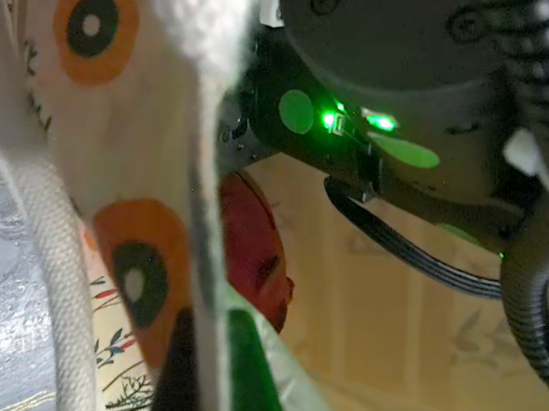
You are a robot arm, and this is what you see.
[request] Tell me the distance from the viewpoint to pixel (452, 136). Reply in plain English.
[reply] 0.092m.
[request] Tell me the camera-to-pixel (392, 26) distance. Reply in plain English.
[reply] Roughly 0.087m from the viewpoint.
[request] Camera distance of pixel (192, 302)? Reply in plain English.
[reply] Around 0.083m.
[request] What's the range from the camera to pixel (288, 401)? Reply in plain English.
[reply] I'd estimate 0.091m.
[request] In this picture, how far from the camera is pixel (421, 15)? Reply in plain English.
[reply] That's 0.085m.
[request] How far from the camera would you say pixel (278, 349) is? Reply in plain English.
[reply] Approximately 0.095m.
